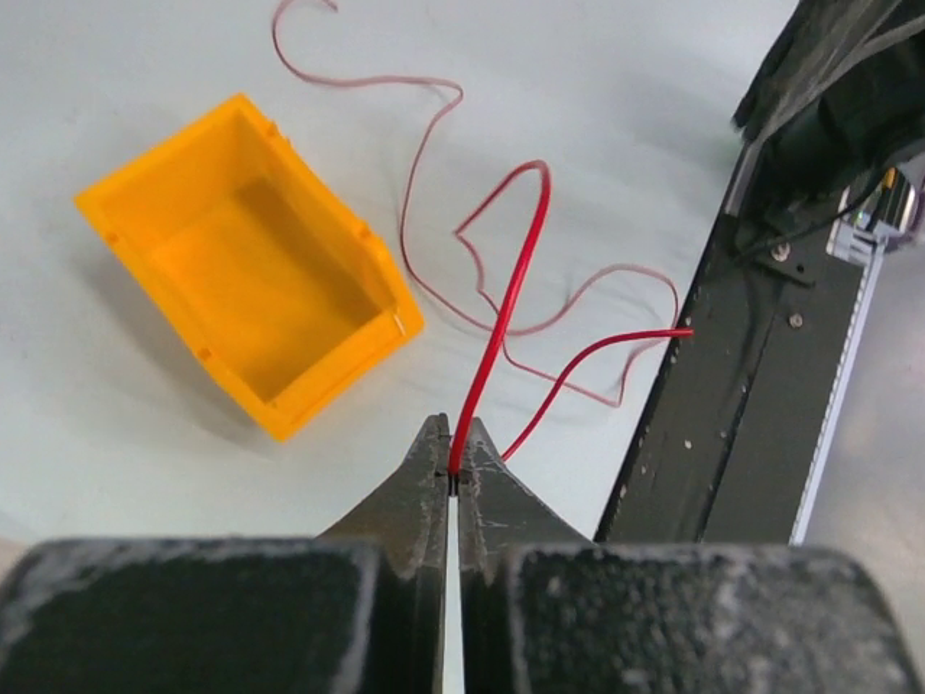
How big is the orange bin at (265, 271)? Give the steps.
Actual size ≈ 18.0 cm
Opposite edges: (165, 142), (353, 380)
Size in the image = √((353 - 165)² + (380 - 142)²) = 303 px
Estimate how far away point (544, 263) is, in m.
0.458
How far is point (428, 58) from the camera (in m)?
0.493
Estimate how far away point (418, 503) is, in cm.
9.0
